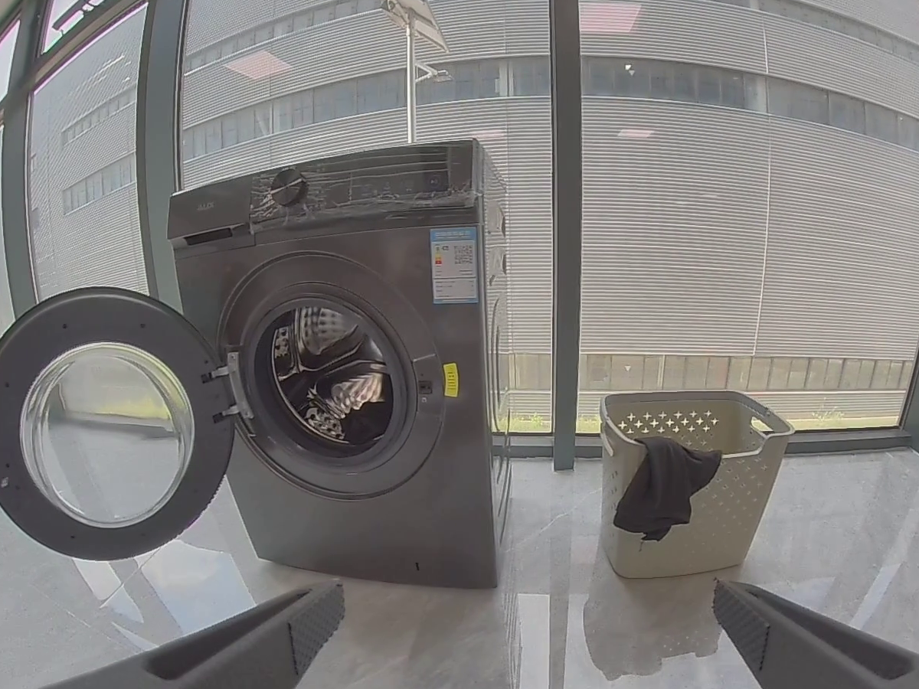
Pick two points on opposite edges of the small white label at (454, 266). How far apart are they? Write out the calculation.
Actual span ≈ 11.0 cm
Edges: (453, 227), (455, 302)
Apparent span = √((455 − 453)² + (302 − 227)²) = 75 px
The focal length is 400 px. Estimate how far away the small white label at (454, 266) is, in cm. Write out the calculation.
Distance from the camera = focal length × actual span / apparent span = 400 × 11.0 / 75 = 58.7 cm
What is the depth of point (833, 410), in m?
1.330
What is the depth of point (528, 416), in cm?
134.6
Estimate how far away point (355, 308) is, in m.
0.605
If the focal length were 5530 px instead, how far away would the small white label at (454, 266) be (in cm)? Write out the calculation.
Distance from the camera = focal length × actual span / apparent span = 5530 × 11.0 / 75 = 811.1 cm
